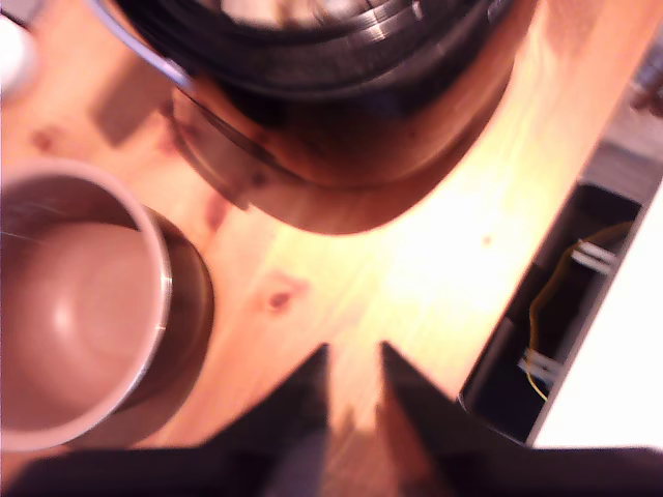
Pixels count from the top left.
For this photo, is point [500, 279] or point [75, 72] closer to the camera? Point [500, 279], by the look of it.
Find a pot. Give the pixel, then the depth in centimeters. [73, 304], 37 centimetres
